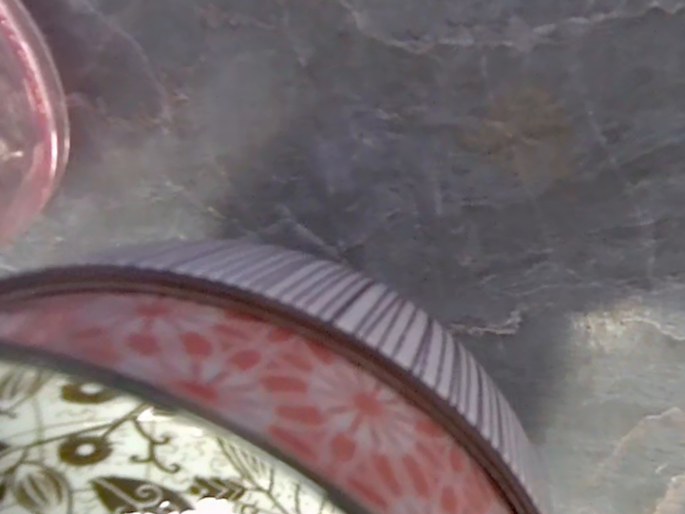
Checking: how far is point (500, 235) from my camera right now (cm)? 12.9 cm.
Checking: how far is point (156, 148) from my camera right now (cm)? 15.0 cm.
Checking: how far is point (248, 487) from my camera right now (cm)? 15.0 cm.
